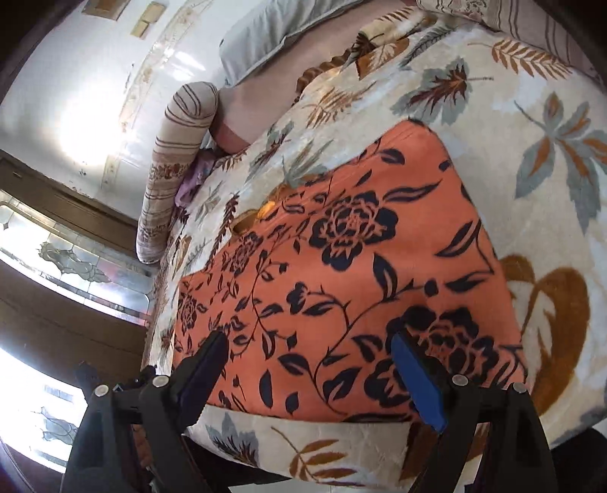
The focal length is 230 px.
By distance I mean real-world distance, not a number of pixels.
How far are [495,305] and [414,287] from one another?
0.167 feet

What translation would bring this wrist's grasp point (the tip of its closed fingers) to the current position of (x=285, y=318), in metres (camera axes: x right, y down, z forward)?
(-0.019, 0.007, 0.059)

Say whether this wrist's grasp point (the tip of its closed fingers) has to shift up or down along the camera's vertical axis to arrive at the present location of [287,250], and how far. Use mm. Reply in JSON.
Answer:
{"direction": "up", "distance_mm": 51}

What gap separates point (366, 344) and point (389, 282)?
0.04 m

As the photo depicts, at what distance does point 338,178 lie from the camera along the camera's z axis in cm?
22.6

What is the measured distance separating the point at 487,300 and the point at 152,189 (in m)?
0.77

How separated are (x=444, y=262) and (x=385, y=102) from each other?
26.5 centimetres

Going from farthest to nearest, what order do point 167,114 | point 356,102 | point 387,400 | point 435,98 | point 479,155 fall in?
point 167,114
point 356,102
point 435,98
point 479,155
point 387,400

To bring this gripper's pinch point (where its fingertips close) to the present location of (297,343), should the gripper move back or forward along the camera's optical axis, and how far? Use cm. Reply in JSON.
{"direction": "forward", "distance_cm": 4.1}

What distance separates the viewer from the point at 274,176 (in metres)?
0.38

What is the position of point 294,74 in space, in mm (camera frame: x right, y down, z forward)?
(-31, -472, 428)

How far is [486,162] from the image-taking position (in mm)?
134

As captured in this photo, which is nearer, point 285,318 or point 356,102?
point 285,318

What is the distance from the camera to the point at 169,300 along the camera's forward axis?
0.59 meters

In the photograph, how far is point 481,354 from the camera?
8.6cm

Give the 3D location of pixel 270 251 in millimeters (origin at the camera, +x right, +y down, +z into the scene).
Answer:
(-38, -15, 241)

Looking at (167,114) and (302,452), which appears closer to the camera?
(302,452)

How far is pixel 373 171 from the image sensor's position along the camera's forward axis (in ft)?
0.64

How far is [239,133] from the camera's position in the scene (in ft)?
1.88

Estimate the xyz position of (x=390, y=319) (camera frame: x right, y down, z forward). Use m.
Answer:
(0.050, 0.032, 0.131)

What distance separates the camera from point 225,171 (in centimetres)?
61.5

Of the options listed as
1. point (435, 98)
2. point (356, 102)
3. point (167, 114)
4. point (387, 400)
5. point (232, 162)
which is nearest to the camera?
point (387, 400)

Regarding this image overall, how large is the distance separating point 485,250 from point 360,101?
314 mm

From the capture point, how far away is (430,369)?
0.08 metres

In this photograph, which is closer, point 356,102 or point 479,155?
point 479,155

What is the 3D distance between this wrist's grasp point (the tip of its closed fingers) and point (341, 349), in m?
0.03

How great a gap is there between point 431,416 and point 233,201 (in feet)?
1.63
